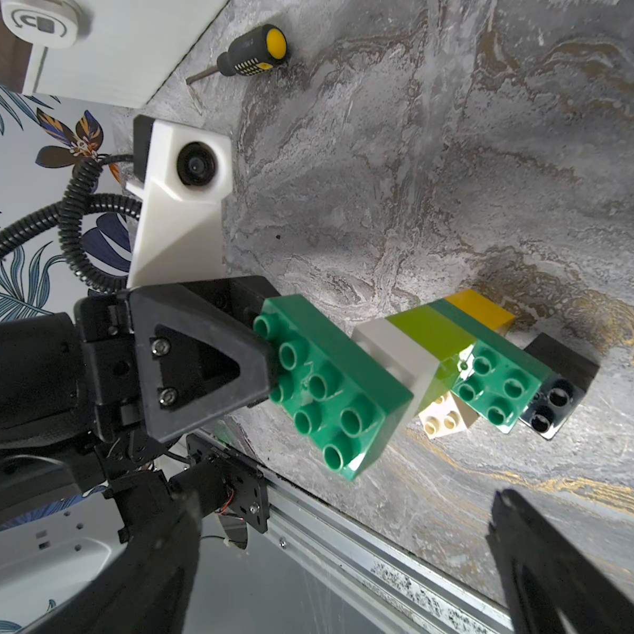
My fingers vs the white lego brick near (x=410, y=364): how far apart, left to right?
Right by 2.2 cm
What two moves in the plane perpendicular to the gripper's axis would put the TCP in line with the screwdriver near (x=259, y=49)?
Left by 7.6 cm; up by 13.5 cm
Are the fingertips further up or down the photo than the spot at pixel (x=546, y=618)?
Up
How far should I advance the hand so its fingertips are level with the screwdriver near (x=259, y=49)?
27.6 cm
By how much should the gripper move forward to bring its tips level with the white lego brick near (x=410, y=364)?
5.0 cm
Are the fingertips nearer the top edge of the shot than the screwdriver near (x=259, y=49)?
No
